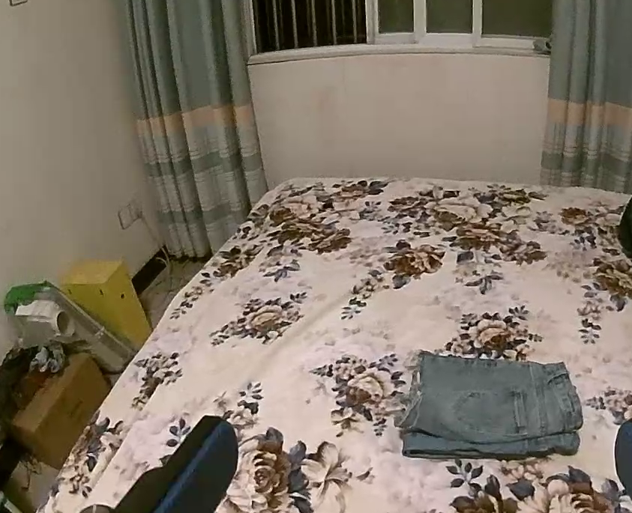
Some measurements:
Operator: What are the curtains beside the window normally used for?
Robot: They are used to block light and give privacy.
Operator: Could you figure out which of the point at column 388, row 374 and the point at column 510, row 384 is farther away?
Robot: the point at column 388, row 374
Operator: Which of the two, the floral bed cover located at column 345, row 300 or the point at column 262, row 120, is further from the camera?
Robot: the point at column 262, row 120
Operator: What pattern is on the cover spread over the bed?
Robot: It has a pattern of large flowers and leaves.
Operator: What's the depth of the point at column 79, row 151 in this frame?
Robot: ~2.00 meters
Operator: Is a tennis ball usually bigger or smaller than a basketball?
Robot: A tennis ball is usually smaller than a basketball.
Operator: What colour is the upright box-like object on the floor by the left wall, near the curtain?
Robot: Yellow
